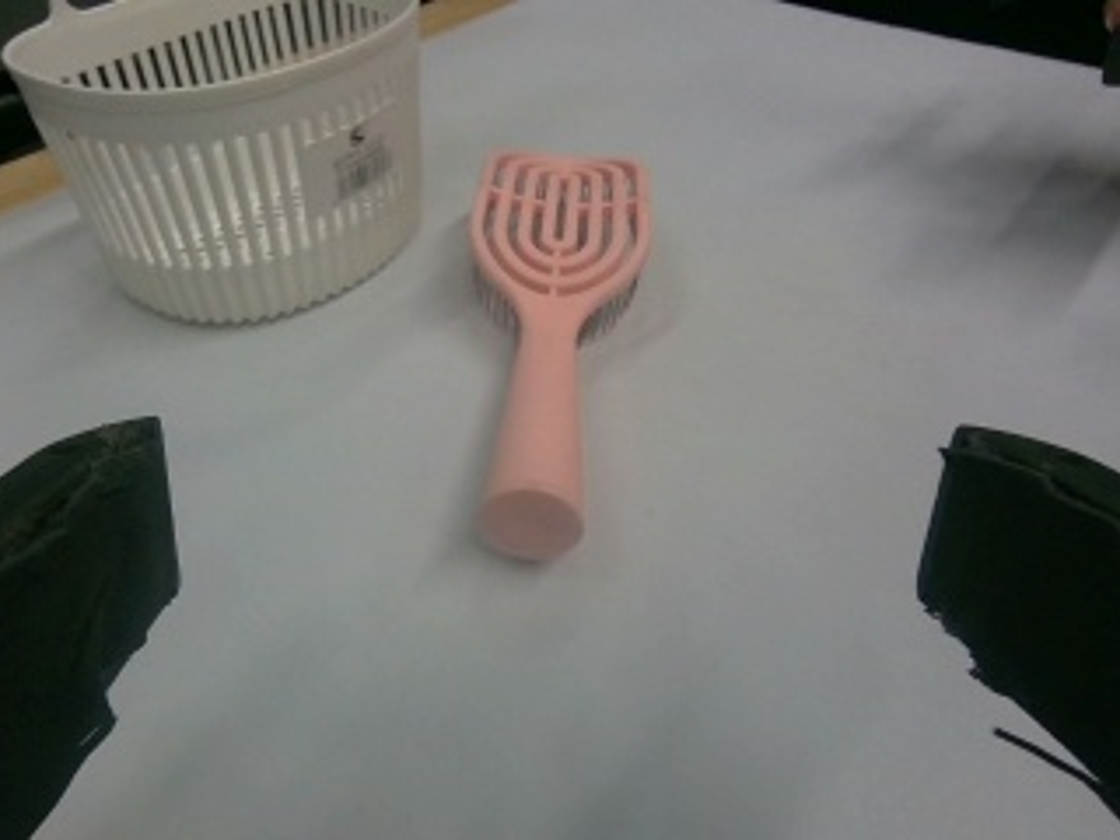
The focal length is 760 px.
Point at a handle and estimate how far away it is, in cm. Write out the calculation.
Pixel: (533, 481)
Opposite edges: (498, 444), (579, 444)
Apparent span = 579 - 498 = 81 px
True span: about 2.4 cm
Distance = focal length * true span / apparent span = 760 * 2.4 / 81 = 22.5 cm
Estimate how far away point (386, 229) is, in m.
0.328
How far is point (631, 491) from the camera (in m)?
0.251
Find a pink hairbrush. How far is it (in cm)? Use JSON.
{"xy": [561, 215], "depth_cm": 31.5}
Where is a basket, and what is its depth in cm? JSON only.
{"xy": [225, 110], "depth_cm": 24.7}
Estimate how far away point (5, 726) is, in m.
0.061
